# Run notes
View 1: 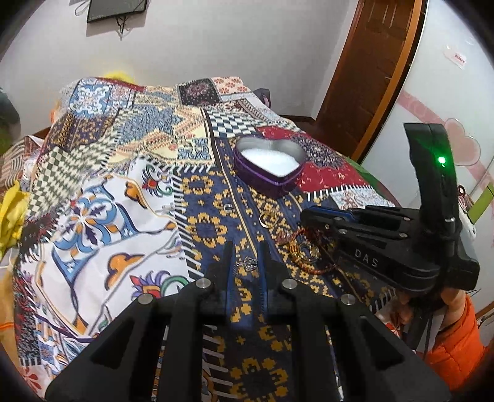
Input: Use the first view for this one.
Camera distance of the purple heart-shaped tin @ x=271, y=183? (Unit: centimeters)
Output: Estimated at 21.5 cm.
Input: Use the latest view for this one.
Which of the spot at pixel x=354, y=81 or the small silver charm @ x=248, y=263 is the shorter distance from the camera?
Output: Going with the small silver charm @ x=248, y=263.
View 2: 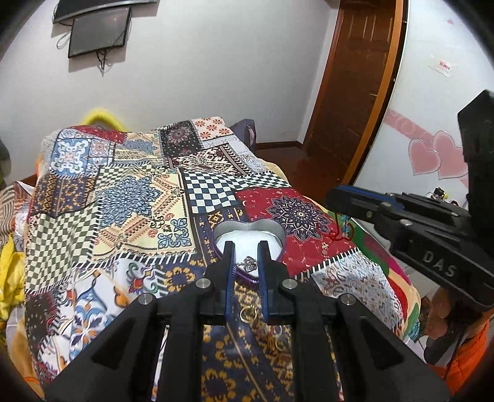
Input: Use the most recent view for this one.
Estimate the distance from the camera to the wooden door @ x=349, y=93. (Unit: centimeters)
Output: The wooden door @ x=349, y=93 sits about 138.6 cm away.
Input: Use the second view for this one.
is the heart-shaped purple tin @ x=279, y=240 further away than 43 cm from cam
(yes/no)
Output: no
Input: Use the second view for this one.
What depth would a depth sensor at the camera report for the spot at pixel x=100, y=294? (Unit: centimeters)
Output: The depth is 14.6 cm.
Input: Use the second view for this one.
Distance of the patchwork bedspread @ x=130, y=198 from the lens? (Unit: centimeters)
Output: The camera is 28.9 cm from the patchwork bedspread @ x=130, y=198.
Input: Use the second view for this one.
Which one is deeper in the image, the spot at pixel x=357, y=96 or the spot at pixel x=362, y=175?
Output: It would be the spot at pixel x=357, y=96.
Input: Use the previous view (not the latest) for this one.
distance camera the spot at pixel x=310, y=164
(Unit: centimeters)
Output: Estimated at 29.2 cm.
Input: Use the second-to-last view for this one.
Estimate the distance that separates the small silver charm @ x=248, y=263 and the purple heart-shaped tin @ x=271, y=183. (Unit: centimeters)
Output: Roughly 9.6 cm in a straight line.
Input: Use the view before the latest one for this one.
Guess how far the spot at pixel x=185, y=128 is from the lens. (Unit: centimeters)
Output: Maybe 30.1 cm.
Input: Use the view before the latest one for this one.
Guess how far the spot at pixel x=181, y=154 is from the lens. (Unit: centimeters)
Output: It's roughly 25.9 cm from the lens.
